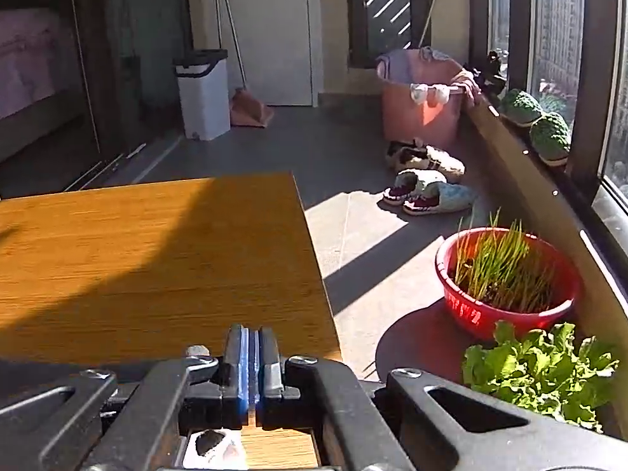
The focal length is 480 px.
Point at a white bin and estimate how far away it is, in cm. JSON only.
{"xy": [202, 93], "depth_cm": 205.1}
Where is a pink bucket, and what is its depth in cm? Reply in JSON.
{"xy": [420, 100], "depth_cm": 171.4}
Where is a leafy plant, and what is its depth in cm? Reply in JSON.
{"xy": [541, 373], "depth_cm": 65.9}
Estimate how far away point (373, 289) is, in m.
1.134
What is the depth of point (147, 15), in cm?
216.1
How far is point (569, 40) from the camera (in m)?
1.155
